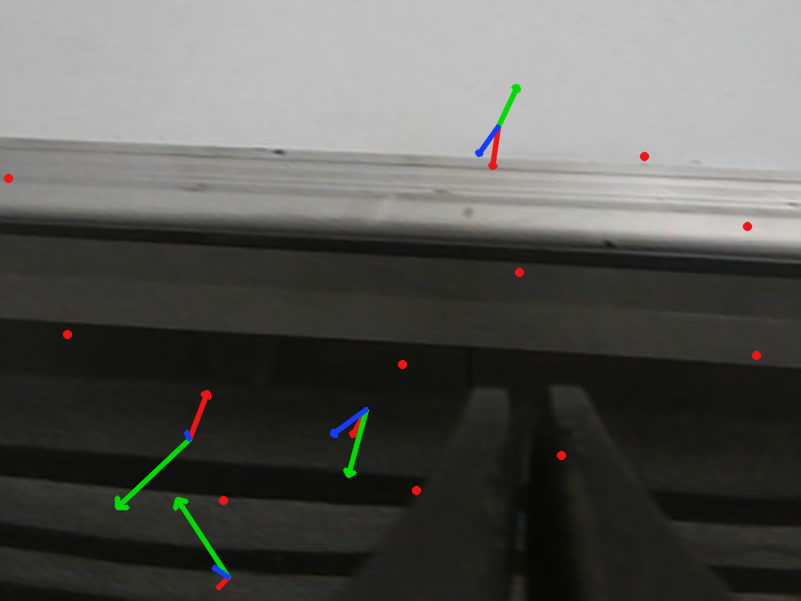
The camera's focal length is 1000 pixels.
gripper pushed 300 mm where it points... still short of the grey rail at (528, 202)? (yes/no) No.
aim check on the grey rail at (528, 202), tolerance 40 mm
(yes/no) Yes.
